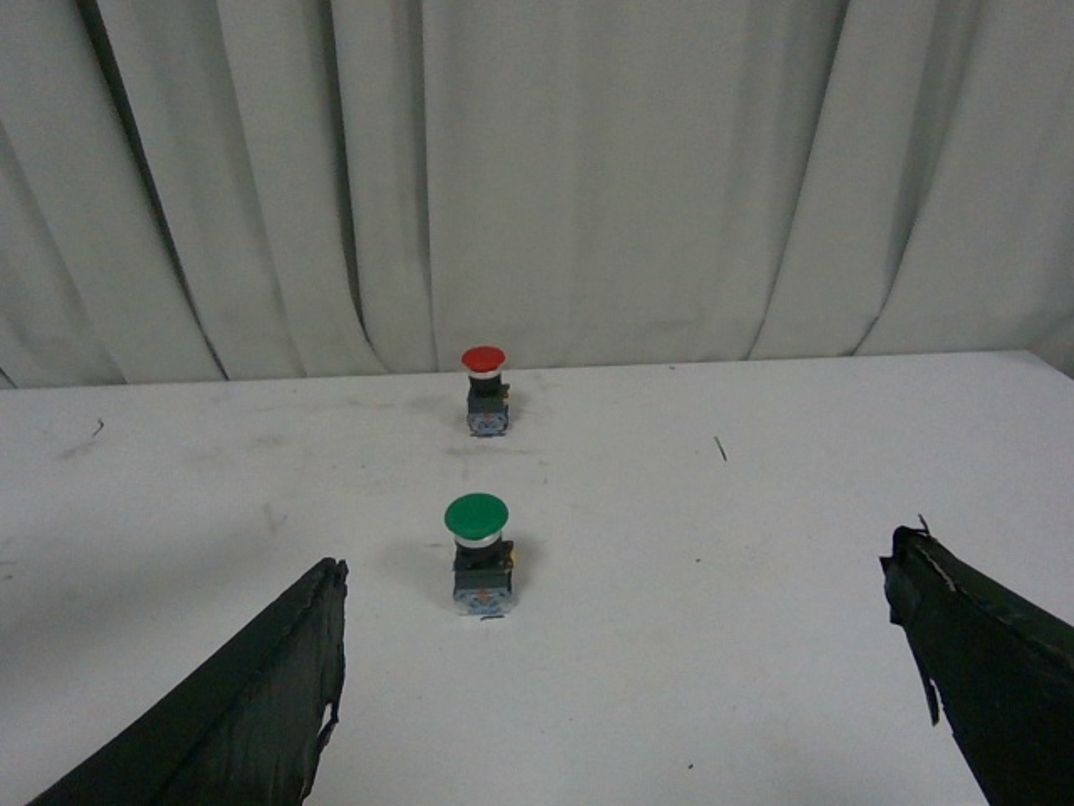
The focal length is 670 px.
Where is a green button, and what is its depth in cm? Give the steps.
Location: (475, 516)
Edge pixels: (449, 528), (503, 503)
Span in pixels = √((503 - 449)² + (528 - 503)²) = 60 px
Real span ≈ 3.6 cm
Depth = focal length × real span / span in pixels = 670 × 3.6 / 60 = 40.2 cm
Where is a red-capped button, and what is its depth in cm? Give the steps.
Location: (482, 360)
Edge pixels: (462, 359), (504, 359)
Span in pixels = 504 - 462 = 42 px
Real span ≈ 3.7 cm
Depth = focal length × real span / span in pixels = 670 × 3.7 / 42 = 59.0 cm
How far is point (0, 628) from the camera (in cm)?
43.4
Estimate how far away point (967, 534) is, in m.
0.49
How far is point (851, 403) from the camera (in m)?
0.64
